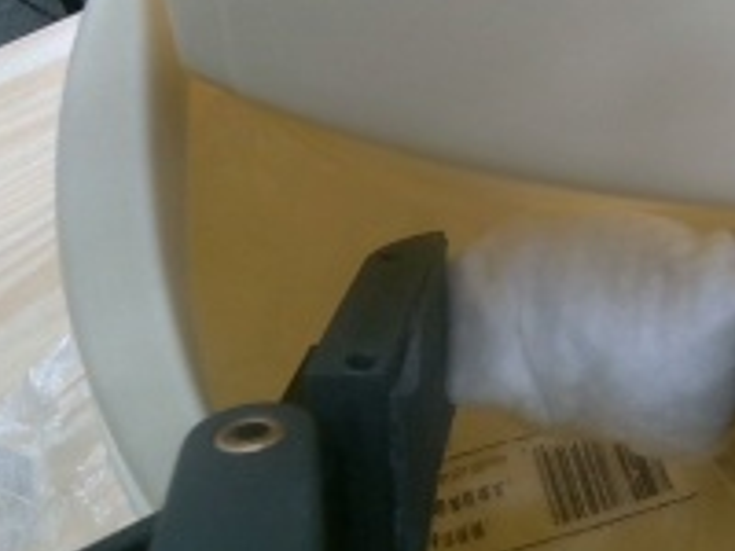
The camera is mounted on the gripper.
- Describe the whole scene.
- A dark gripper finger reaches in beside a soft, white, blurry bundle, over a tan surface with a printed barcode label. A pale grey, curved-edged object surrounds the tan area. Light wood grain and some crinkled clear plastic show at the left.
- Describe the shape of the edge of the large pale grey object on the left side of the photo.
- It is a smooth, rounded curve.
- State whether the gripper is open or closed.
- Partly open, apparently around something white
- If you stretched a string from the soft white wadded packet at pixel (608, 332) straight to point (93, 145), how long would it be? Give it in m.
- approx 0.056m
